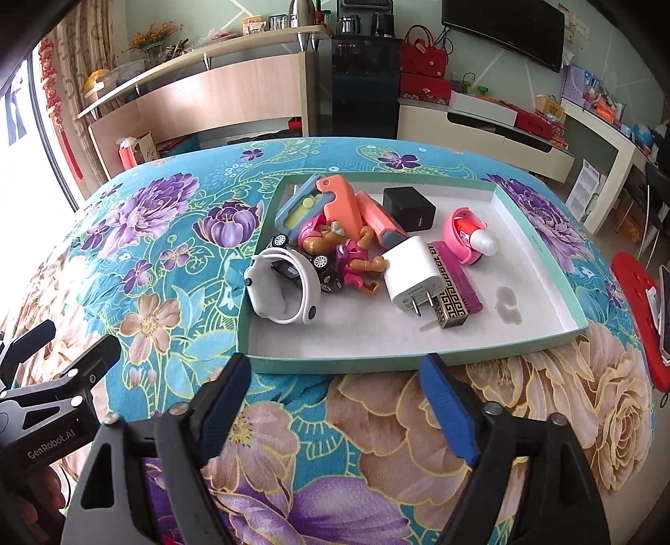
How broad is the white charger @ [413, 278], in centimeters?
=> 4.1
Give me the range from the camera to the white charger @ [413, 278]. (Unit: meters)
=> 0.176
